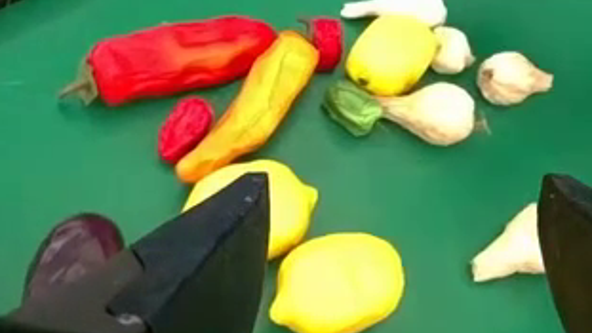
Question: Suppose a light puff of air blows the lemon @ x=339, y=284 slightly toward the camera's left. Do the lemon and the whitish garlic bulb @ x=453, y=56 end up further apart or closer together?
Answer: further apart

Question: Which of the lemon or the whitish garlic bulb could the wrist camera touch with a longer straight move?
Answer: the whitish garlic bulb

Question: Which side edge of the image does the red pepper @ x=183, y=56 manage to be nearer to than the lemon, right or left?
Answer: left

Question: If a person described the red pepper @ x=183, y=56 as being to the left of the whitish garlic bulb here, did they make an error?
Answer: no

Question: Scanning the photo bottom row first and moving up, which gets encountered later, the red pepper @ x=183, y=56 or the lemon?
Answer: the red pepper

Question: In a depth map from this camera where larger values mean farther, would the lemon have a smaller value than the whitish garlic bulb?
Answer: yes

